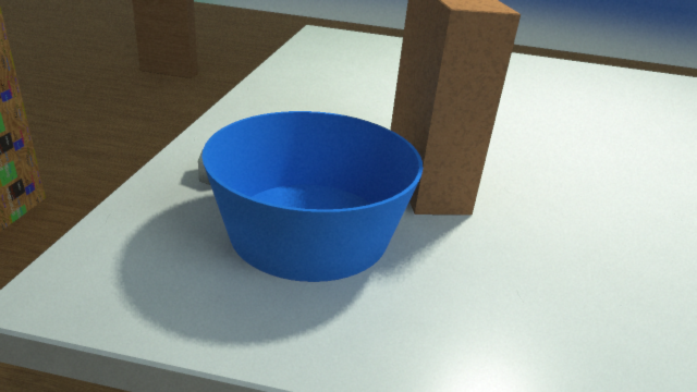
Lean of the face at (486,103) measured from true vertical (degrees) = 0
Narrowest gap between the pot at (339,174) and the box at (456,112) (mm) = 14
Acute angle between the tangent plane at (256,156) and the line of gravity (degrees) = 14
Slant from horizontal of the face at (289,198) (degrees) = 0
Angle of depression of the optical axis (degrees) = 31
